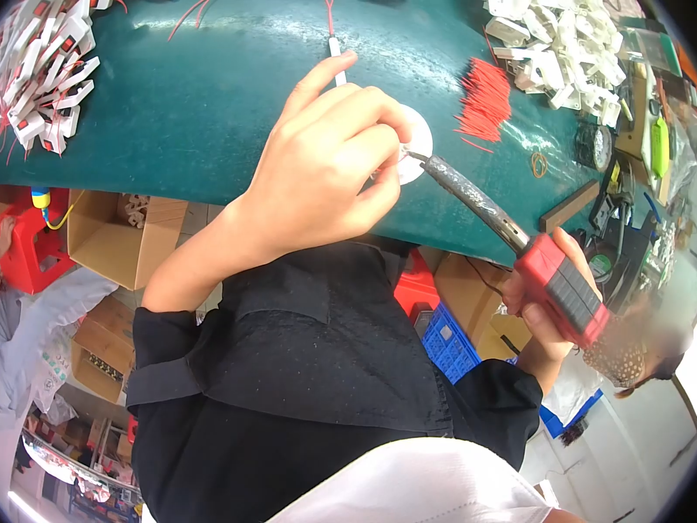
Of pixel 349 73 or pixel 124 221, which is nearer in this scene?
pixel 349 73

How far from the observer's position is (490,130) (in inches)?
10.25

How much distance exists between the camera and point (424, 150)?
198 mm

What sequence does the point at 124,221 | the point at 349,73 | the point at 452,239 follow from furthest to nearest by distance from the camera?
1. the point at 124,221
2. the point at 452,239
3. the point at 349,73

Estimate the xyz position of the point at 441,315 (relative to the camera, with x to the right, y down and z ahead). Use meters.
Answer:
(0.404, 0.230, 1.095)

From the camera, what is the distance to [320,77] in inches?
5.06

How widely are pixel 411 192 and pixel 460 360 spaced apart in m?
0.873

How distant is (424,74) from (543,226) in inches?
11.45

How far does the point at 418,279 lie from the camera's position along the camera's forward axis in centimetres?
89.5

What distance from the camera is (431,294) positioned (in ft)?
2.766

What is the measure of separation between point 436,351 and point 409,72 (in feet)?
3.538

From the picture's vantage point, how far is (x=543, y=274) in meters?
0.127

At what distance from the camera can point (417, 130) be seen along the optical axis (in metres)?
0.188

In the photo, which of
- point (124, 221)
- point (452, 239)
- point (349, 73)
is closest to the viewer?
point (349, 73)

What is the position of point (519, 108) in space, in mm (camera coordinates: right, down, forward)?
(225, -196, 252)

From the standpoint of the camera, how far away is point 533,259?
0.130 m

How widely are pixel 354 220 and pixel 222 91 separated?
0.604 feet

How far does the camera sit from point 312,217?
14.3cm

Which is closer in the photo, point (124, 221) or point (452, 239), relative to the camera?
point (452, 239)

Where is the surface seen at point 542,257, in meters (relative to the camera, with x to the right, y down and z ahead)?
(0.115, -0.002, 0.127)

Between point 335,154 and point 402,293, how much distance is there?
78.2cm

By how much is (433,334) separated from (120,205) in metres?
1.431
